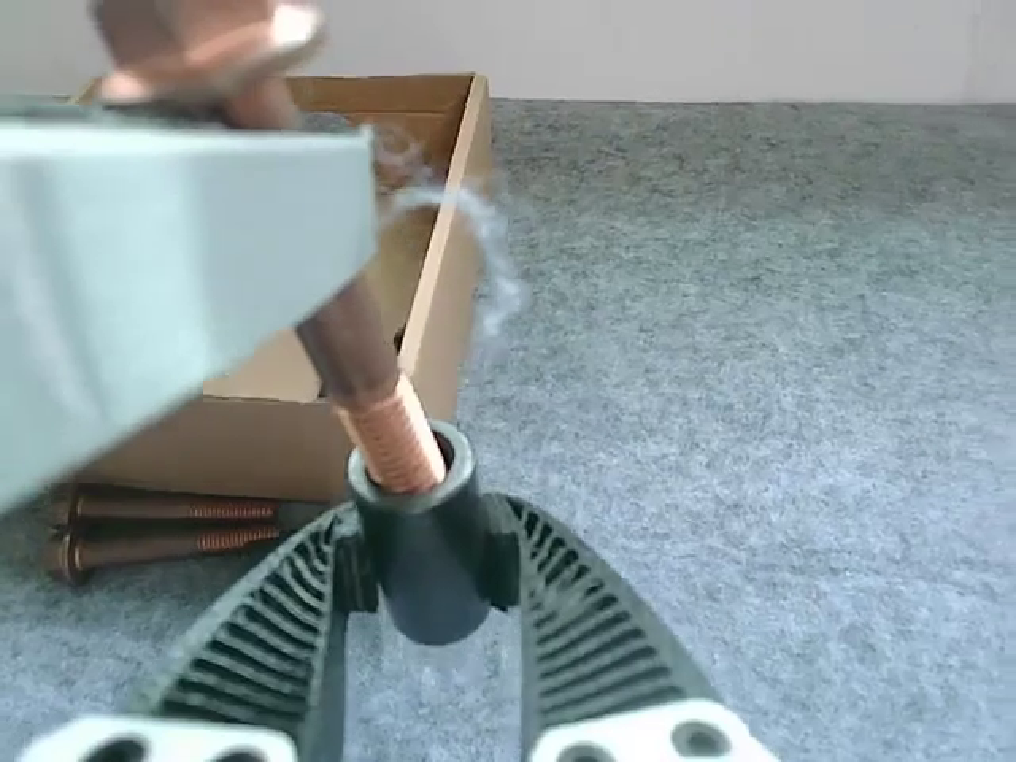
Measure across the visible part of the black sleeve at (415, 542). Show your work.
Physical size: about 2.0 cm
Opposite edges: (368, 561), (487, 514)
Apparent size = sqrt((487 - 368)^2 + (561 - 514)^2) = 128 px
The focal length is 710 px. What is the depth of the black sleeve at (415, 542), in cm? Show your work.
Distance = focal length * physical size / apparent size = 710 * 2.0 / 128 = 11.1 cm
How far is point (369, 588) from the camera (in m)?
0.11
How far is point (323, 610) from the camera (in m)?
0.10
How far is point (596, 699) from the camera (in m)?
0.08
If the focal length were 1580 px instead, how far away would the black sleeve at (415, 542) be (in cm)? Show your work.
Distance = focal length * physical size / apparent size = 1580 * 2.0 / 128 = 24.7 cm
